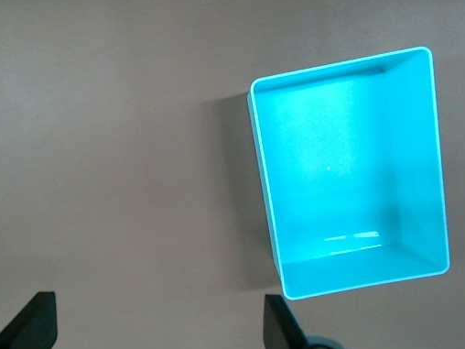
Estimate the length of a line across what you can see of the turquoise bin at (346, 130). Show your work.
Physical span ≈ 24.6 cm
Edges: (263, 188), (440, 160)
Apparent span = √((440 − 263)² + (188 − 160)²) = 179 px
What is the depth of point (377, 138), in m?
0.581
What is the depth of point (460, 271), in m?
0.612
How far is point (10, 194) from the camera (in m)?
0.606
